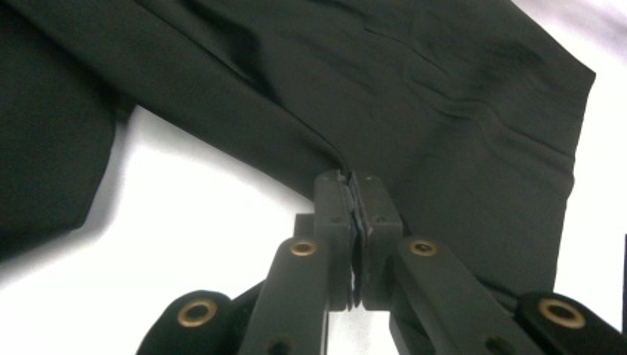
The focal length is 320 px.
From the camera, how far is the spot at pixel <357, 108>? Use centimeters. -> 16 cm
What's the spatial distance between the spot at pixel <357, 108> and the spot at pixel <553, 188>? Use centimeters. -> 11 cm
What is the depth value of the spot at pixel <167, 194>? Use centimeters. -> 11 cm
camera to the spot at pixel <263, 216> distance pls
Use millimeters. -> 103 mm
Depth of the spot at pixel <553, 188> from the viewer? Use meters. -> 0.16 m
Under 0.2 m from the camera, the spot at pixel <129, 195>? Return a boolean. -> True
